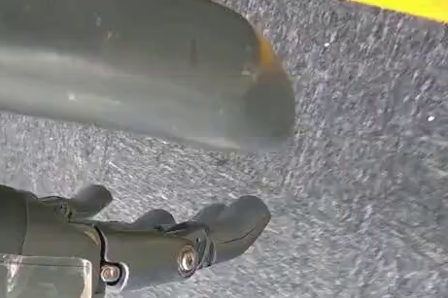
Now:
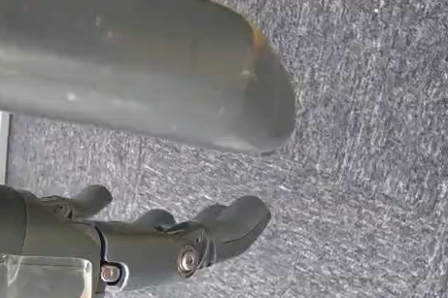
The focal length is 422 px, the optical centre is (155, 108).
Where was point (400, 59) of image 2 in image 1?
[343, 91]
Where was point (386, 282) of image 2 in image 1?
[313, 289]
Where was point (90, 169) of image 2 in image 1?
[58, 160]
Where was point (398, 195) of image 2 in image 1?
[331, 212]
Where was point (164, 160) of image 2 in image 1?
[127, 159]
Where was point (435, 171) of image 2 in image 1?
[363, 194]
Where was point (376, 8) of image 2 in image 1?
[327, 42]
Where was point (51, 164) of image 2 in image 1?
[20, 151]
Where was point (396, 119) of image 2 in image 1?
[334, 145]
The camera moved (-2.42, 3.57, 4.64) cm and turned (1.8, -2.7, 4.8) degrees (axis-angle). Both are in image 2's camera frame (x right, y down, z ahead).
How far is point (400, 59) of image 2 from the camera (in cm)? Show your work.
In image 1: (343, 91)
Lens distortion: small
Without the rotation = (343, 91) rotated by (-1.8, 2.7, -4.8) degrees = (365, 87)
Disparity in x = 365 − 400 = -35 px
Pixels from centre = 365 − 155 = 210 px
Depth = (focal length × move right − pixels from centre × move ahead) ÷ disparity = (422 × (-2.42) − 210 × 4.64) ÷ (-35) = (-1021.24 − 974.4) ÷ (-35) = -1995.64 ÷ (-35) = 57.0 cm
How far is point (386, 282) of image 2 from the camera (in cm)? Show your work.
In image 1: (313, 289)
Lens distortion: small
Without the rotation = (313, 289) rotated by (-1.8, 2.7, -4.8) degrees = (354, 293)
Disparity in x = 354 − 386 = -32 px
Pixels from centre = 354 − 155 = 199 px
Depth = (focal length × move right − pixels from centre × move ahead) ÷ disparity = (422 × (-2.42) − 199 × 4.64) ÷ (-32) = (-1021.24 − 923.36) ÷ (-32) = -1944.6 ÷ (-32) = 60.8 cm
